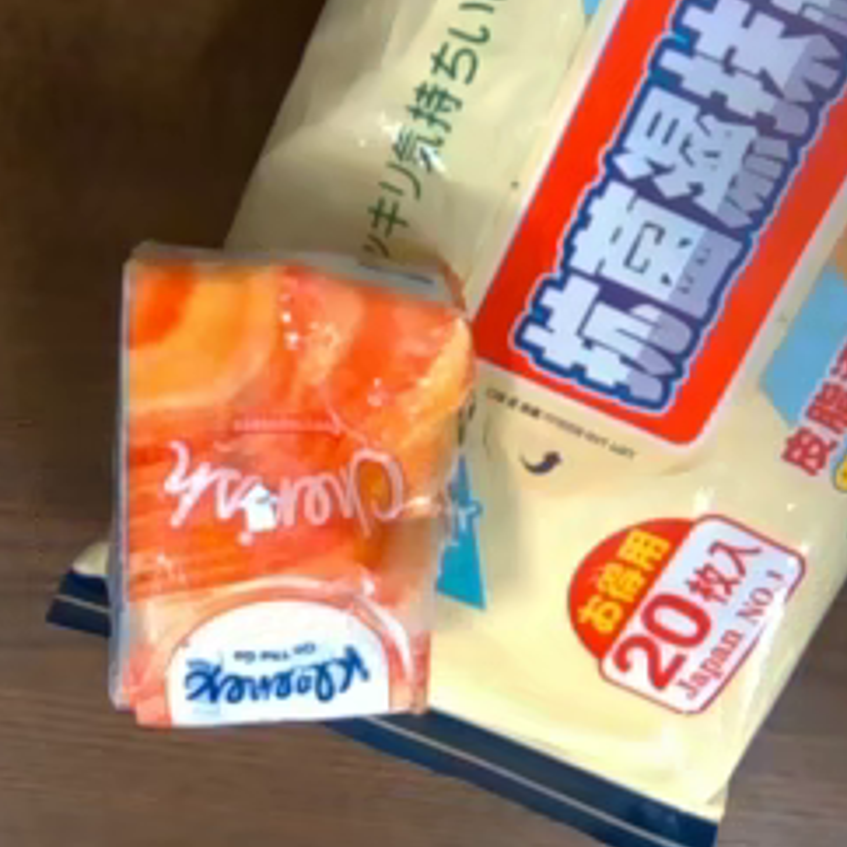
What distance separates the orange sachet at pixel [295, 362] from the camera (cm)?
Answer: about 17.1 cm
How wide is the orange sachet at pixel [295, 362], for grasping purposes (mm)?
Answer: about 51 mm
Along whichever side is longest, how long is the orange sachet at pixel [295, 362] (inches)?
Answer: about 2.8 in
